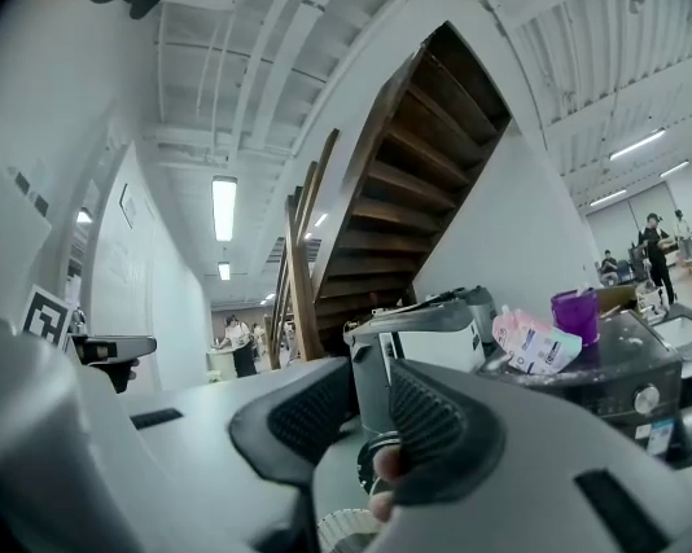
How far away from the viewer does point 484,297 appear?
1296mm

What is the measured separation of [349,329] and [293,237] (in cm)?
107.1

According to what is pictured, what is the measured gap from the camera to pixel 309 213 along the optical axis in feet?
5.191

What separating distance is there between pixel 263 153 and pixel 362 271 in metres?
1.246

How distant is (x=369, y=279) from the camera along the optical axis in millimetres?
2054

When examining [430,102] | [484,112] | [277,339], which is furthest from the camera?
[277,339]

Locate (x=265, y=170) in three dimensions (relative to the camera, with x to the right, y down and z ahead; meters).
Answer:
(-0.827, -1.037, 1.744)

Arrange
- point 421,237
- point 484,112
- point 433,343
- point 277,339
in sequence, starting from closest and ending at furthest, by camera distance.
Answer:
point 433,343 → point 484,112 → point 421,237 → point 277,339

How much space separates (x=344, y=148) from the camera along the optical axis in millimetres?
1321

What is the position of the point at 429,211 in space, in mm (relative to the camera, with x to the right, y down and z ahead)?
(808, -633, 1732)

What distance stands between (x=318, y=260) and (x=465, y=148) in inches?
61.83

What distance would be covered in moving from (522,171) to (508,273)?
954 mm

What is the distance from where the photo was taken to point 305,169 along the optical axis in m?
1.525

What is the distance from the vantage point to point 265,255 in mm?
3665

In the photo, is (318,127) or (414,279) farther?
(414,279)

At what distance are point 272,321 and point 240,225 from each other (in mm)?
1522

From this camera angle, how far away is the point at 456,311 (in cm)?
82.5

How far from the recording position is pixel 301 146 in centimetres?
128.2

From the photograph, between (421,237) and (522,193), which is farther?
(421,237)

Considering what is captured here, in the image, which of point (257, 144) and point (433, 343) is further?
point (257, 144)

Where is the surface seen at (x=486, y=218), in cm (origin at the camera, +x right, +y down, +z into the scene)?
(131.0, -54.2, 150.5)

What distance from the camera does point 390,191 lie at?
4.289 ft

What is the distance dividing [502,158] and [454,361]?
184.9cm
